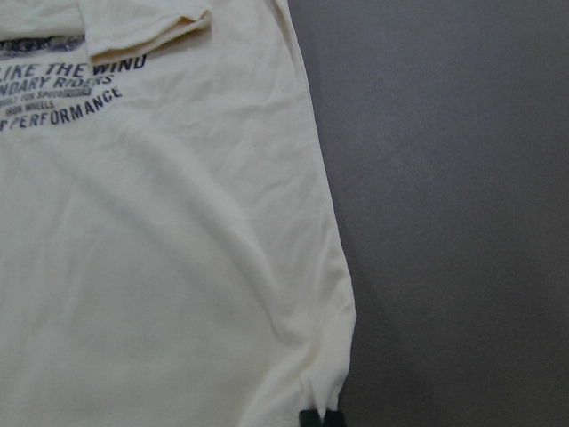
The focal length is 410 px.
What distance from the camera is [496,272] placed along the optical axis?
203mm

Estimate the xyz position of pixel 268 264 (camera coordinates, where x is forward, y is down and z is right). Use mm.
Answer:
(214, 27, -9)

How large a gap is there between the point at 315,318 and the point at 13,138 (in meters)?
0.231

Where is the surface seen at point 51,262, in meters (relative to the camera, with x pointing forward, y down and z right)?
(0.231, 0.028, -0.132)

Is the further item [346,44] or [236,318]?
[346,44]

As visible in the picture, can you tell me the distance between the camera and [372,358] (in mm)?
191

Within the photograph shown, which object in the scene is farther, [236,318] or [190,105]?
[190,105]

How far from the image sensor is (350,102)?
0.261 metres

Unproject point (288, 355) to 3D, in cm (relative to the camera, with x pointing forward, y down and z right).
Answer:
(19.4, 6.7, 0.1)

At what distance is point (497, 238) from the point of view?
0.690ft

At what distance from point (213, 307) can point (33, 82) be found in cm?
22.1

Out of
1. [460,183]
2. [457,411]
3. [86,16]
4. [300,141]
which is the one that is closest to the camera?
[457,411]

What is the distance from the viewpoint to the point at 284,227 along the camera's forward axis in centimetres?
22.4

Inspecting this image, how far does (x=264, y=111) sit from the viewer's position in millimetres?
263

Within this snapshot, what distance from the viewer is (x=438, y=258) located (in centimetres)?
20.9

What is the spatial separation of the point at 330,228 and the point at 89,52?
22.2cm

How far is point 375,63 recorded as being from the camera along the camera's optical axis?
0.273 metres

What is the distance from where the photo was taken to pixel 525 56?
262 millimetres

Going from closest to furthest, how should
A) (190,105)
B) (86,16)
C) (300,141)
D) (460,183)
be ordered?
1. (460,183)
2. (300,141)
3. (190,105)
4. (86,16)

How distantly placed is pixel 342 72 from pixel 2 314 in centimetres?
24.6

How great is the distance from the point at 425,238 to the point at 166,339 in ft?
0.464

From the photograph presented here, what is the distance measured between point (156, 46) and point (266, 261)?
18.8 centimetres
